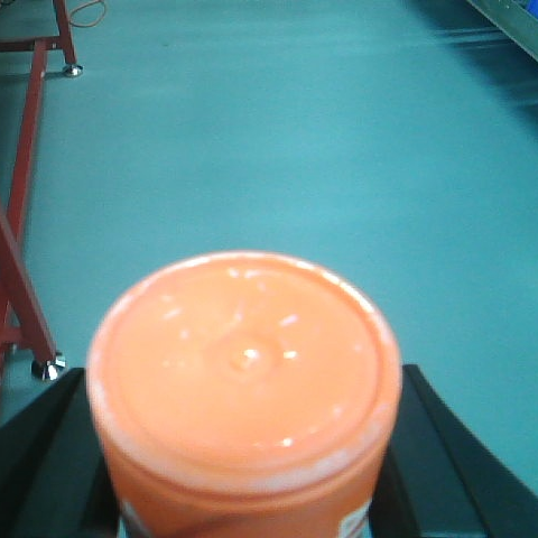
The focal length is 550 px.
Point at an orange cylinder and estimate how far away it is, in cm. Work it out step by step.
Location: (244, 360)
Edges: (87, 394), (399, 394)
Span in the image = 399 − 87 = 312 px
Actual span ≈ 5.1 cm
Distance from the camera = focal length × actual span ÷ span in the image = 550 × 5.1 ÷ 312 = 9.0 cm
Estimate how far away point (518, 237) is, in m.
1.59
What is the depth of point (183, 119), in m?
1.99
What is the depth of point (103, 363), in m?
0.10
